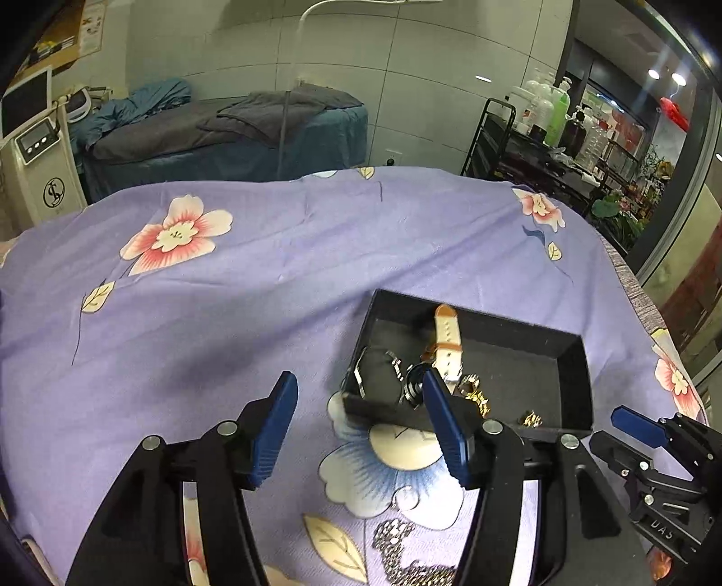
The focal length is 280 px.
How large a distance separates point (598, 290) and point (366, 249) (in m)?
0.353

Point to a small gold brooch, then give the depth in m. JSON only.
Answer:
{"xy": [533, 418], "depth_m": 0.182}

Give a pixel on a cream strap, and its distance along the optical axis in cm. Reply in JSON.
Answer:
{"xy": [446, 336], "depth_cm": 17.6}

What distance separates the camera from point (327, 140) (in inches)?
29.77

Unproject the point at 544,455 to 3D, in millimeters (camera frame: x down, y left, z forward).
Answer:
(46, -55, 60)

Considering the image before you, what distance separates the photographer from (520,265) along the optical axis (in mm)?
315

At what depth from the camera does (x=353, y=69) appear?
0.955 metres

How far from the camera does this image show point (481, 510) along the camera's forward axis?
44 millimetres

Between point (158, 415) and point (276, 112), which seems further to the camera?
point (276, 112)

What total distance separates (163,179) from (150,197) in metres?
0.671

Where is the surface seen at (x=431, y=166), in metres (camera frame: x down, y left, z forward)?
(-0.676, -0.345, 1.211)

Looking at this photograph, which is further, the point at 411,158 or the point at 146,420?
the point at 411,158

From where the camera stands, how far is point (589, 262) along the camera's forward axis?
0.346 metres

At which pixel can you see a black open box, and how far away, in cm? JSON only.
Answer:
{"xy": [573, 360], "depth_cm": 19.5}

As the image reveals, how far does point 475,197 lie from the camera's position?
39.5 centimetres

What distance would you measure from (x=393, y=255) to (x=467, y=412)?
0.207 meters

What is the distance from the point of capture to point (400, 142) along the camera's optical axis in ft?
3.856

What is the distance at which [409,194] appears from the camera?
38.4 cm

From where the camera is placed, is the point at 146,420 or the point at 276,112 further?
the point at 276,112

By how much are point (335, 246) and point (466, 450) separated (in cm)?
25.1

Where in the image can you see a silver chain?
(392,552)
